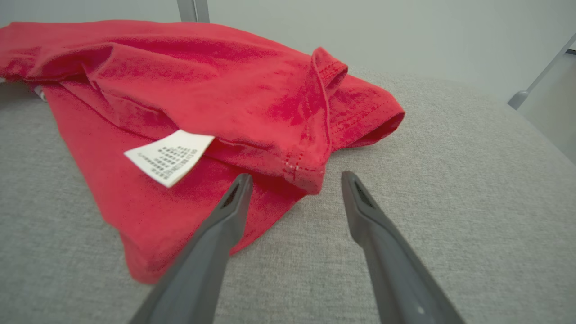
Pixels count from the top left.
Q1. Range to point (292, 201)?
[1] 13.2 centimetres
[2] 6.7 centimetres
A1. 1

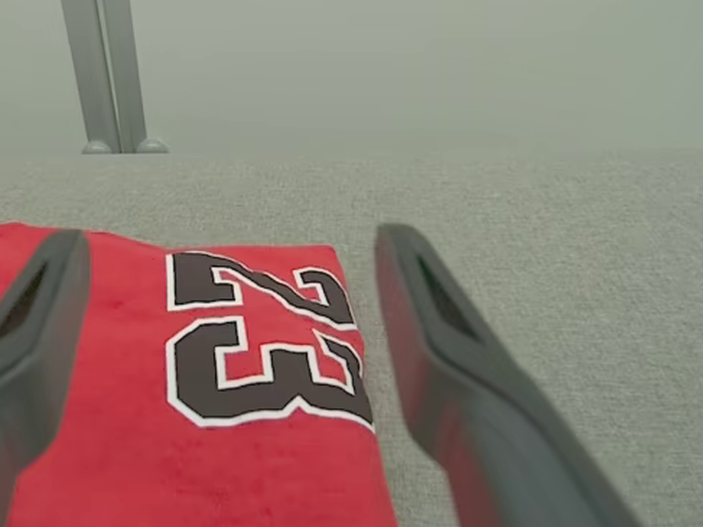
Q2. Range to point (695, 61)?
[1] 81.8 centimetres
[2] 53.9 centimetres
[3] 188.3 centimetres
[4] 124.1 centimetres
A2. 1

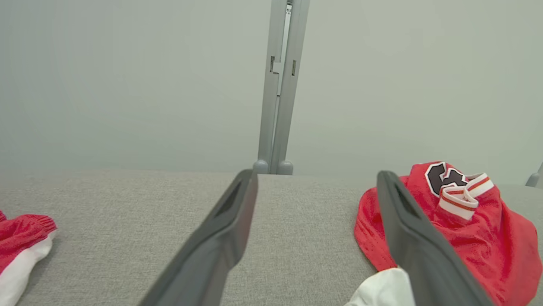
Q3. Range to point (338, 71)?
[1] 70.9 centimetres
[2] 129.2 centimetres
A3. 1

